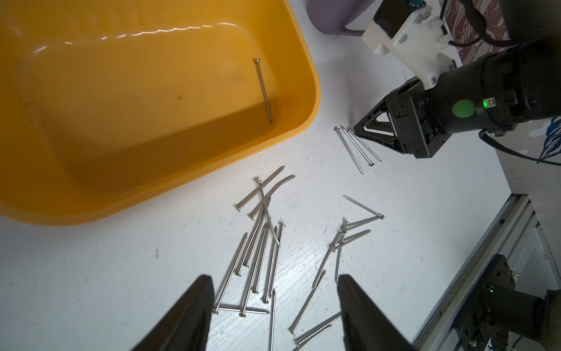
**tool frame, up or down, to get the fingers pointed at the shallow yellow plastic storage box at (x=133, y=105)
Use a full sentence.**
For pointing at the shallow yellow plastic storage box at (x=133, y=105), the required vertical shift in gripper coordinates is up.

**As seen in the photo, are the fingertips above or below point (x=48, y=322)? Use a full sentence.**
The fingertips appear above point (x=48, y=322) in the photo.

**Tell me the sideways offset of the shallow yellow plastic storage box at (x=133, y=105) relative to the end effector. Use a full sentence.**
For the fingers to line up with the shallow yellow plastic storage box at (x=133, y=105), the hand should shift 13.6 centimeters left.

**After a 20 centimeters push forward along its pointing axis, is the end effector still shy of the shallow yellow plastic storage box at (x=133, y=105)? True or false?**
False.

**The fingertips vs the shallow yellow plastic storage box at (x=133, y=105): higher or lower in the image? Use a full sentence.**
In the image, the fingertips appear lower than the shallow yellow plastic storage box at (x=133, y=105).

